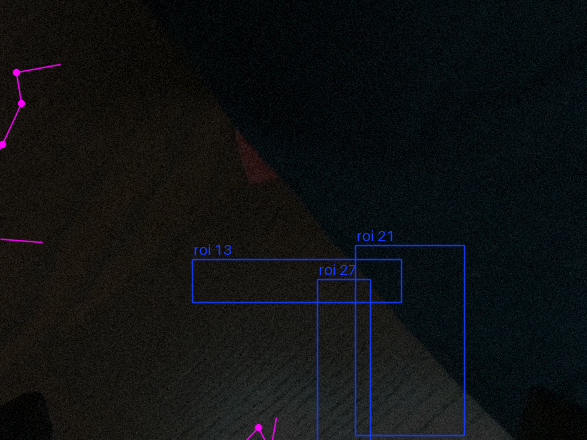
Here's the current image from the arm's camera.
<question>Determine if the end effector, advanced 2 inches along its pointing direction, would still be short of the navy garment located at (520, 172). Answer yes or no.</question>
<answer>yes</answer>
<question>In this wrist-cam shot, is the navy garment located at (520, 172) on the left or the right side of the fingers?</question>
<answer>right</answer>
